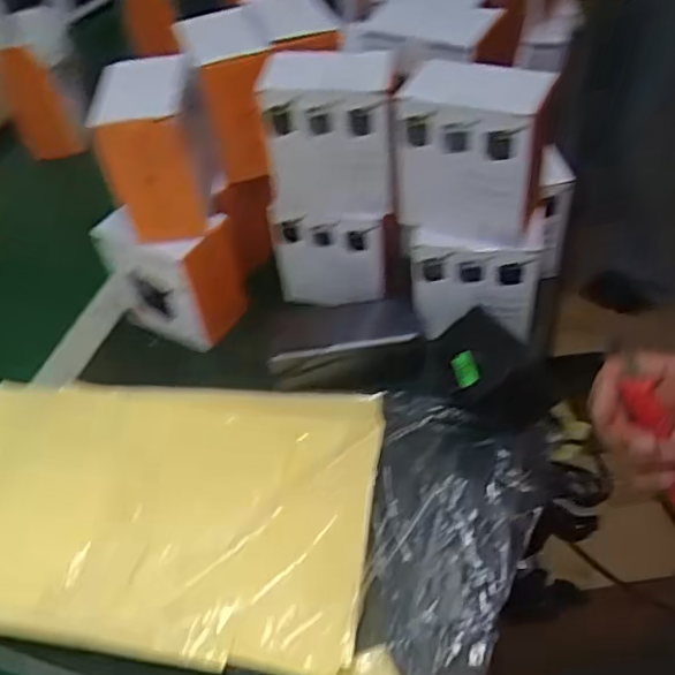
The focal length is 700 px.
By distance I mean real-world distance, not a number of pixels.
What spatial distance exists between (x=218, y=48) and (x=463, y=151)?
0.291m

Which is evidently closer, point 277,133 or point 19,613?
point 19,613

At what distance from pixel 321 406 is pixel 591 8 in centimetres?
77.7

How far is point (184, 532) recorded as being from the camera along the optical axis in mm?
512

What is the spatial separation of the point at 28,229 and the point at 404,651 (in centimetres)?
63.9

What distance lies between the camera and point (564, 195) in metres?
0.600

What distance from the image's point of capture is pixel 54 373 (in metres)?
0.655

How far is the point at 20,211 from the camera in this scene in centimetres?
82.0

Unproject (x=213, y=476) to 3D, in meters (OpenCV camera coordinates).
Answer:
(-0.096, 0.107, 0.543)

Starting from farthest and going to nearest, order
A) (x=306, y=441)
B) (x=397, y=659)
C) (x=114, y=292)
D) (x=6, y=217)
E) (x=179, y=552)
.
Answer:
(x=6, y=217), (x=114, y=292), (x=306, y=441), (x=179, y=552), (x=397, y=659)

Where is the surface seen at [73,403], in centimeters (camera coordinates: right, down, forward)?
(-22.4, 5.6, 59.4)

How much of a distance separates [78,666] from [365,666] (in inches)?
7.35

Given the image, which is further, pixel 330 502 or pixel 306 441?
pixel 306 441

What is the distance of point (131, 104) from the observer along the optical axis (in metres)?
0.606

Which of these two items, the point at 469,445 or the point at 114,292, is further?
the point at 114,292

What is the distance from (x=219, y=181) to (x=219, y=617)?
35.4cm

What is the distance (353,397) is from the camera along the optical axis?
586 millimetres

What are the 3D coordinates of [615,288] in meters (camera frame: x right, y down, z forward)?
(0.597, -0.105, 1.508)

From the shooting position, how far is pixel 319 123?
53.3cm

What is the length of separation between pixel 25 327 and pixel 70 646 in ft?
1.285

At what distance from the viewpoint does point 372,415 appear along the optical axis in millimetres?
559

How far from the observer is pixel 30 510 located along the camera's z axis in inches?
20.80

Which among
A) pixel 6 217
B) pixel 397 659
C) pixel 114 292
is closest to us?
pixel 397 659
